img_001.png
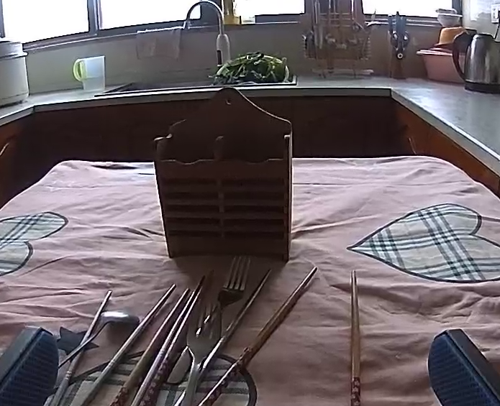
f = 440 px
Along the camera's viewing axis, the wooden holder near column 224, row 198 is 476 mm out.
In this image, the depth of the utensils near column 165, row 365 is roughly 328 mm.
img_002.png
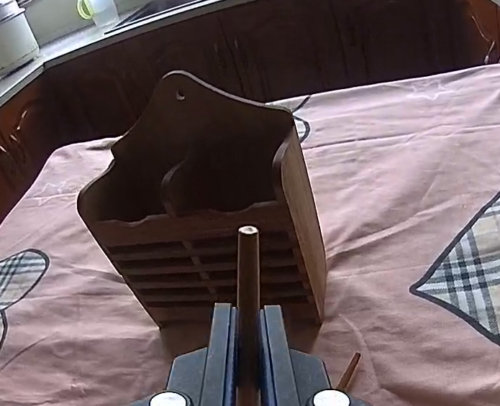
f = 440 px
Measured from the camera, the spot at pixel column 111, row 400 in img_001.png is 295 mm away.
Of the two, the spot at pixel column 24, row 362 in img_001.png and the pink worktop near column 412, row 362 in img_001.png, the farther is the pink worktop near column 412, row 362 in img_001.png.
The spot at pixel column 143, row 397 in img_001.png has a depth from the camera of 297 mm.
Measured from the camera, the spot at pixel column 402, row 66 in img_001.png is 1804 mm away.
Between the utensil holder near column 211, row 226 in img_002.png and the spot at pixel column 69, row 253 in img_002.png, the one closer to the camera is the utensil holder near column 211, row 226 in img_002.png.
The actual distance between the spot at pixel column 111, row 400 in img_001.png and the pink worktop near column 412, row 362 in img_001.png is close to 228 mm.
